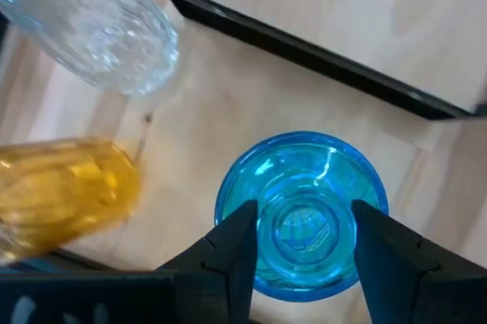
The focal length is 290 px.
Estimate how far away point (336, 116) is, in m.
0.216
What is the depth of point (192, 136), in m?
0.213
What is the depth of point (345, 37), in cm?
16.8
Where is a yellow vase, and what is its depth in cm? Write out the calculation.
Location: (66, 181)
Endpoints: (56, 141), (67, 241)
Size in pixels = √((67 − 56)² + (241 − 141)²) = 101 px
True size ≈ 5.7 cm
Distance = focal length × true size / size in pixels = 290 × 5.7 / 101 = 16.4 cm
